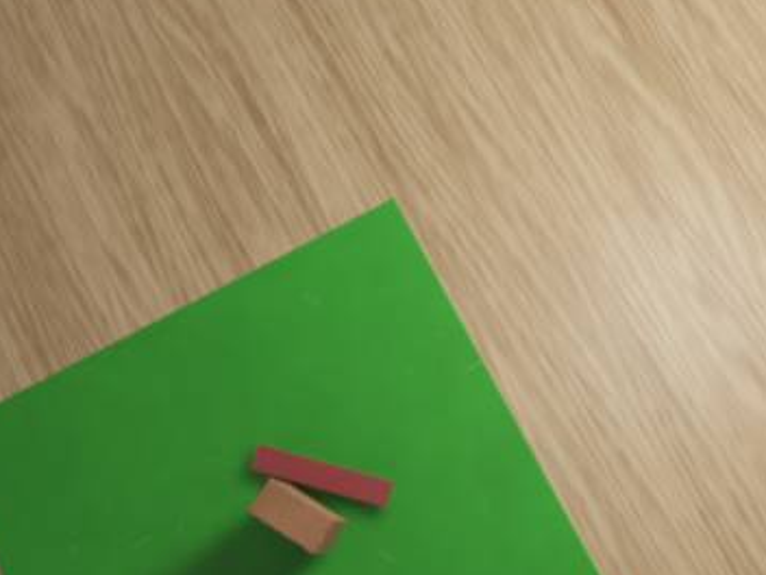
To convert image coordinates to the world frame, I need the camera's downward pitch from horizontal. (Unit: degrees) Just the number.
76

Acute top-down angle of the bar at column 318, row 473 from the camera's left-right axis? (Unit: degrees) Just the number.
16

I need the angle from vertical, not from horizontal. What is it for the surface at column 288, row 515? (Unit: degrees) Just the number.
90

